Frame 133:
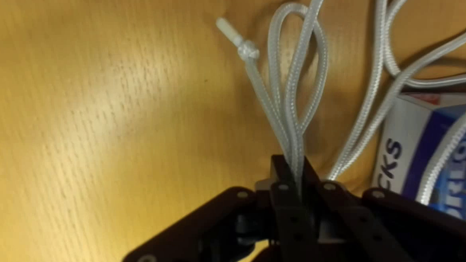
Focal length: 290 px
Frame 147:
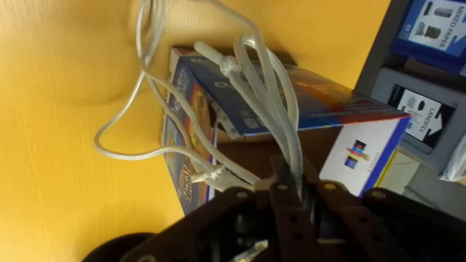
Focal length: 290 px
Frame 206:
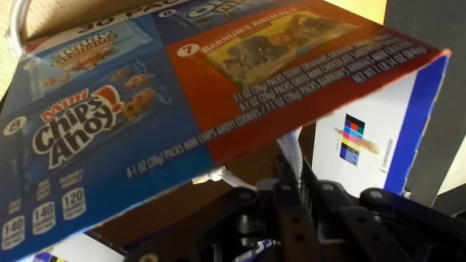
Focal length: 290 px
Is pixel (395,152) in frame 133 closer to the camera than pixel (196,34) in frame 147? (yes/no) Yes.
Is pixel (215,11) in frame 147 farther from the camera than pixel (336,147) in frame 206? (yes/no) Yes.
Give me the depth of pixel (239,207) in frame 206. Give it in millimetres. 111 millimeters.
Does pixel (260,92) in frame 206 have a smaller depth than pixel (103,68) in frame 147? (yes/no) Yes.
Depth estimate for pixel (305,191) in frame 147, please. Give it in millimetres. 142 millimeters.
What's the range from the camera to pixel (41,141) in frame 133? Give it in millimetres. 190 millimeters.
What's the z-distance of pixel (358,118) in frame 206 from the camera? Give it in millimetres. 193 millimeters.
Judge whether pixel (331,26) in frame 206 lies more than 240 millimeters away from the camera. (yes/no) No.
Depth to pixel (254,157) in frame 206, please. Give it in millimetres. 321 millimeters.
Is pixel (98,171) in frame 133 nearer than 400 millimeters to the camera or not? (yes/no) Yes.
